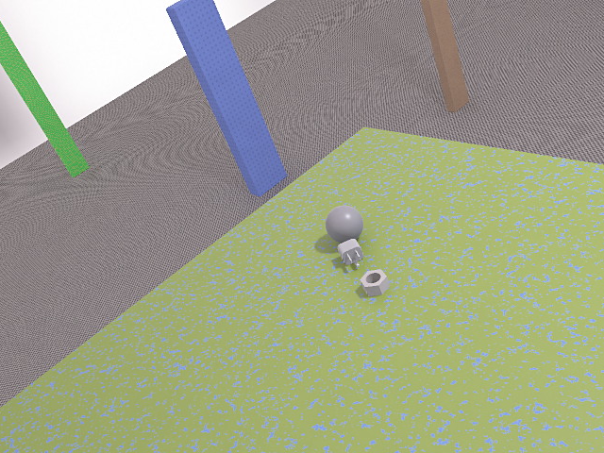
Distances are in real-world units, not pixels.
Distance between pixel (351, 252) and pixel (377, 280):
6.5 centimetres
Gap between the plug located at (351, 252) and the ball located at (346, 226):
0.9 centimetres
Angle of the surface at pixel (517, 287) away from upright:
90 deg
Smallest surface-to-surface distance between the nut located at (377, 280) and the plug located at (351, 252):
3.2 centimetres
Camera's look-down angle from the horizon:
32 deg
